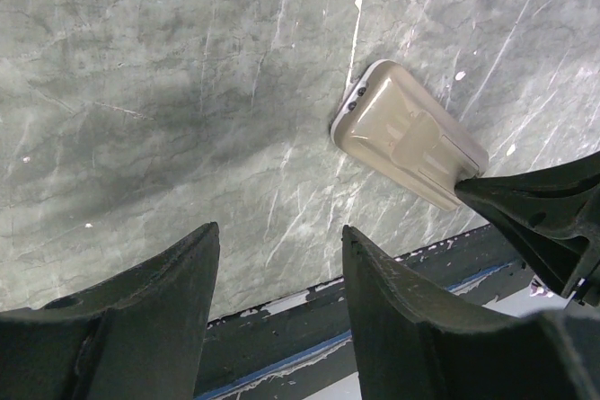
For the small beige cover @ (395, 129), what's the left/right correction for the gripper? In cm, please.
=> right: 5.6
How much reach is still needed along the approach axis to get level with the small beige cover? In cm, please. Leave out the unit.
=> 6.7
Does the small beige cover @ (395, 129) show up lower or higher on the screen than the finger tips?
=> higher
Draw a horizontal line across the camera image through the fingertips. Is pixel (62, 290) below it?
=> yes
